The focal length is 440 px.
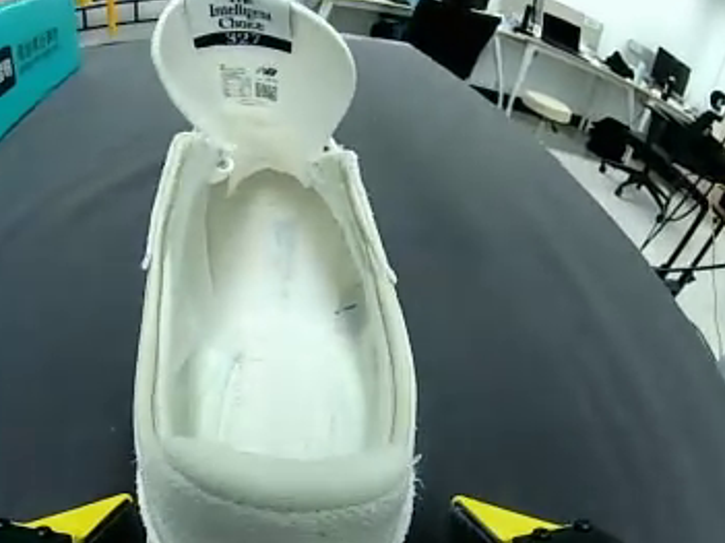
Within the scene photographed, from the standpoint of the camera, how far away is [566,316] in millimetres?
282

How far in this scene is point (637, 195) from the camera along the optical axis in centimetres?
285.0

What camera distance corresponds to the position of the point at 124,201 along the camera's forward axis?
0.288 meters

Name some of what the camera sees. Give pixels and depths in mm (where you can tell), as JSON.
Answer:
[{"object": "tongue", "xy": [253, 69], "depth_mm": 142}, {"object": "shoe", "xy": [281, 370]}]

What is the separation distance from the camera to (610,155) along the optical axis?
3.139m

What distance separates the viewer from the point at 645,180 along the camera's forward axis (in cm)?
270.2

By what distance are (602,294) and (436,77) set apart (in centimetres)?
54.5

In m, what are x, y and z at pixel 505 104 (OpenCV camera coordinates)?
(1.173, -1.368, 3.229)

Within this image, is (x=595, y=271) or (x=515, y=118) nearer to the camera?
(x=595, y=271)

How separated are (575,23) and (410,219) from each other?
3.672 meters

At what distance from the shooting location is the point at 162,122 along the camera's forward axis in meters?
0.401

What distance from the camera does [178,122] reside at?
1.327 ft

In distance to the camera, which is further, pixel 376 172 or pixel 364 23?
pixel 364 23

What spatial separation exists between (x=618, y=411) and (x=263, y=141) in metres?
0.247

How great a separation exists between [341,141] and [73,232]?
0.260m

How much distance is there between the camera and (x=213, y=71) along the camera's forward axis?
0.454ft

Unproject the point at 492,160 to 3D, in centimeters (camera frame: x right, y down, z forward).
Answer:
(14.6, -12.6, 46.1)

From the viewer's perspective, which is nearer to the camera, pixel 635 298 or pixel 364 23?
pixel 635 298
